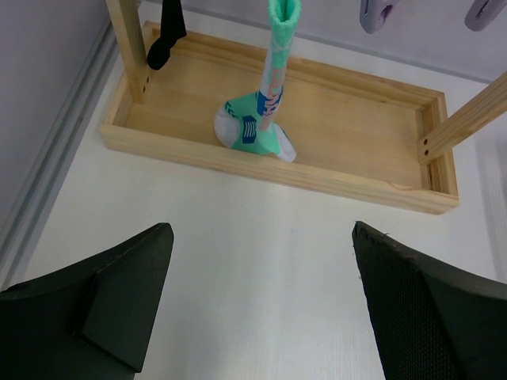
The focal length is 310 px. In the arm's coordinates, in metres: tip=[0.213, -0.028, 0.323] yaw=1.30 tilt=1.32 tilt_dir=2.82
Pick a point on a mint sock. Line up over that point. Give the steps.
Mint sock: pixel (269, 95)
Where the gripper would land: (221, 298)
Offset right in the image ~ 0.015 m
Offset up in the image ~ 0.126 m
Image right, in the arm's axes = (cos(yaw), sin(yaw)) = (cos(1.30), sin(1.30)) = (0.267, 0.964)
Image up, in the arm's axes = (-sin(yaw), cos(yaw)) = (-0.964, 0.267)
Move = offset right * image right + offset up * image up = 0.015 * (0.267, 0.964) + 0.126 * (-0.964, 0.267) = (-0.117, 0.048) m
New position = tip + move = (0.213, -0.028) + (-0.117, 0.048) = (0.096, 0.020) m
Length of the move = sqrt((-0.117)**2 + 0.048**2) = 0.126 m
Lined up before the move (within 0.02 m)? 0.126 >= 0.02, so no
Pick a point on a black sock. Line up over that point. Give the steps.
Black sock: pixel (166, 32)
Where the gripper would land: (221, 298)
Offset right in the image ~ -0.108 m
Offset up in the image ~ 0.357 m
Image right, in the arm's axes = (cos(yaw), sin(yaw)) = (cos(1.30), sin(1.30)) = (0.267, 0.964)
Image up, in the arm's axes = (-sin(yaw), cos(yaw)) = (-0.964, 0.267)
Move = offset right * image right + offset up * image up = -0.108 * (0.267, 0.964) + 0.357 * (-0.964, 0.267) = (-0.373, -0.009) m
New position = tip + move = (0.213, -0.028) + (-0.373, -0.009) = (-0.160, -0.037) m
Length of the move = sqrt((-0.373)**2 + (-0.009)**2) = 0.373 m
Lined up before the move (within 0.02 m)? 0.373 >= 0.02, so no
